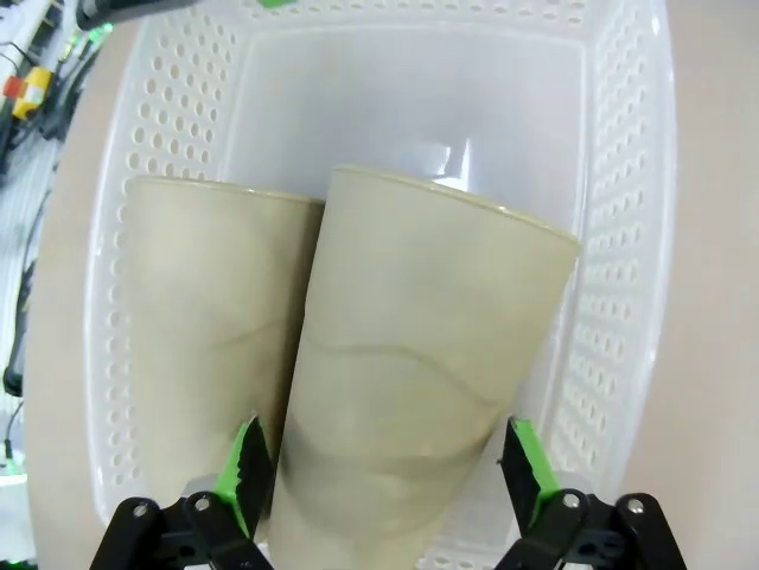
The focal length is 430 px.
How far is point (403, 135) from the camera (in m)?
0.219
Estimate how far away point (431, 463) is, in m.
0.124
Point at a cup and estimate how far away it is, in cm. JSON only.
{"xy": [435, 287], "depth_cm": 10.6}
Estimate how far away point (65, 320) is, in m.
0.280
